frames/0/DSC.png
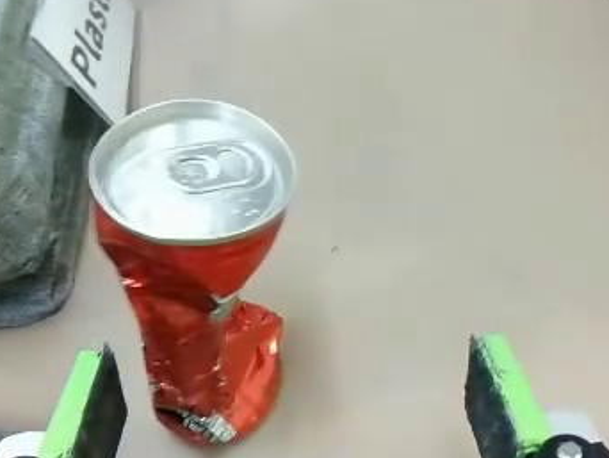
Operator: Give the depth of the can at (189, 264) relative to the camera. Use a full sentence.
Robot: The camera is separated from the can at (189, 264) by 15.0 cm.
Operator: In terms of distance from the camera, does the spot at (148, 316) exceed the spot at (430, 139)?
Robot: No
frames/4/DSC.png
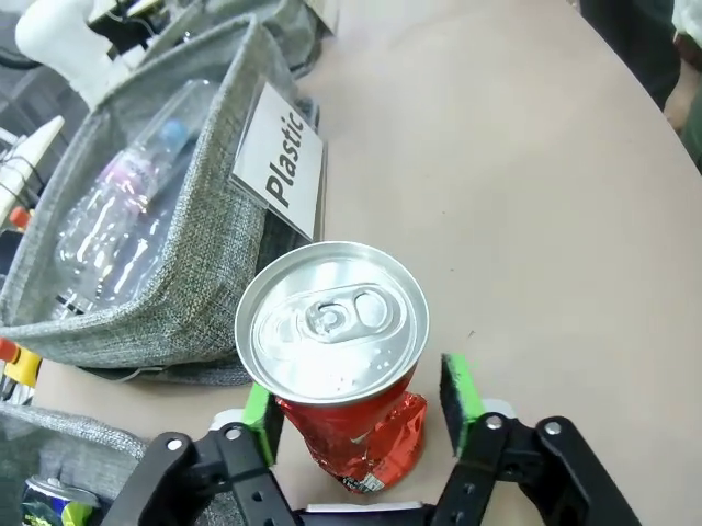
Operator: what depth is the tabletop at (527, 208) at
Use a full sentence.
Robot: From the lens, the tabletop at (527, 208) is about 24.2 cm away.
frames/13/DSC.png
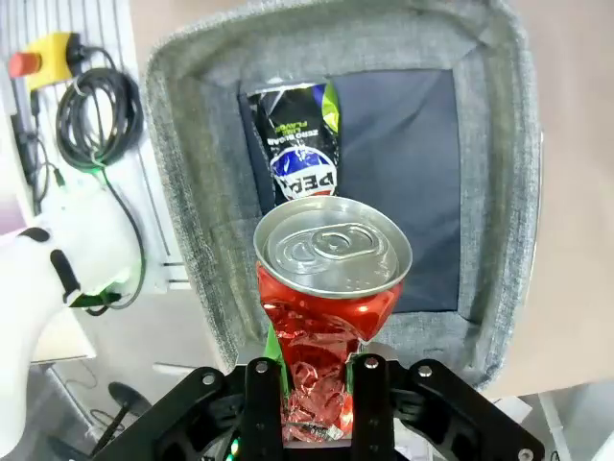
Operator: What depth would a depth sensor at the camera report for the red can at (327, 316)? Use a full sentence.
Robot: Along the camera's viewing axis, the red can at (327, 316) is 11.7 cm out.
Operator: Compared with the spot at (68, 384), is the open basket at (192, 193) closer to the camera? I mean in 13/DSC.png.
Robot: Yes
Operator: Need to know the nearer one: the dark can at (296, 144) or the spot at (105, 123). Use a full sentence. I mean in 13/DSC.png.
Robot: Between the dark can at (296, 144) and the spot at (105, 123), the one that comes first in depth is the dark can at (296, 144).
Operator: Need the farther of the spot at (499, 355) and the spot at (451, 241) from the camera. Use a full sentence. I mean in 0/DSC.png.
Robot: In terms of distance to the camera, between the spot at (499, 355) and the spot at (451, 241) the larger belongs to the spot at (451, 241).
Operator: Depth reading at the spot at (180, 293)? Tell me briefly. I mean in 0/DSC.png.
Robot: The depth of the spot at (180, 293) is 16.0 cm.
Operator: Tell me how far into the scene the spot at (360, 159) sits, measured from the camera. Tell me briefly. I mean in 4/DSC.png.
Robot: The spot at (360, 159) sits 31.1 cm from the camera.
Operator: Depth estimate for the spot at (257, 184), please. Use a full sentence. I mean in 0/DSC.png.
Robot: The spot at (257, 184) lies at roughly 15.7 cm from the camera.
